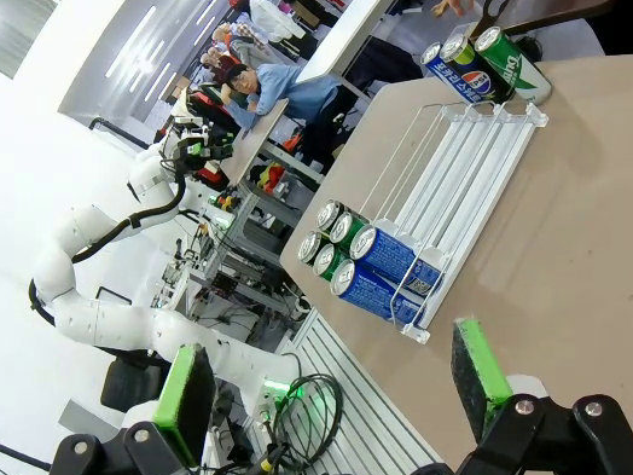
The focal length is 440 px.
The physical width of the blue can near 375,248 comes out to 5.0 cm.
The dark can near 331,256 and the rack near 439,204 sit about 20.8 cm from each other.
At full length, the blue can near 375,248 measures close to 13.3 cm.
